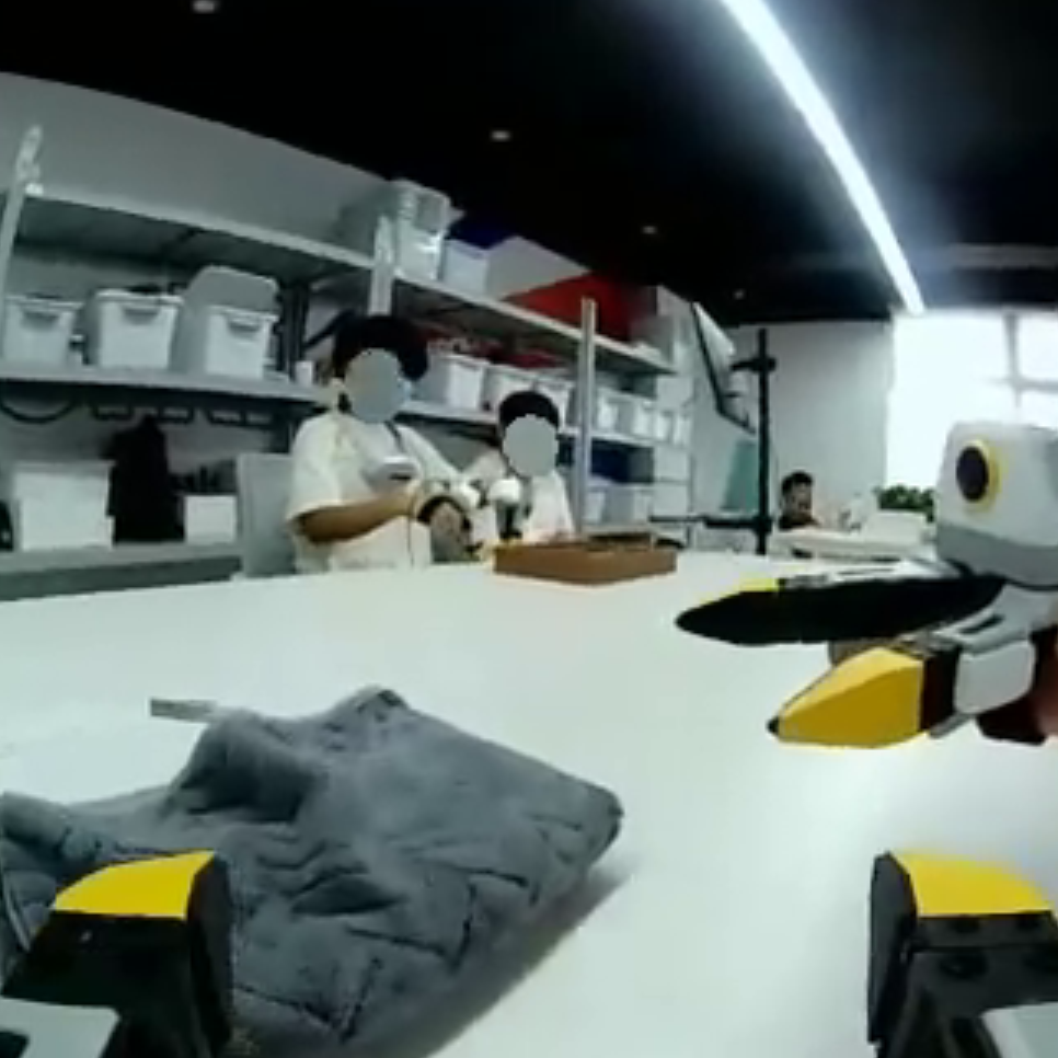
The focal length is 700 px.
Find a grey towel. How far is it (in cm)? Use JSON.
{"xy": [392, 846], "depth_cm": 22.9}
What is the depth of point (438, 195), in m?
2.807
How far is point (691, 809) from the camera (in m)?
0.369
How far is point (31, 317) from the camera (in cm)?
163.4
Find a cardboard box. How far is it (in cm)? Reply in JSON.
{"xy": [599, 560], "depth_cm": 126.2}
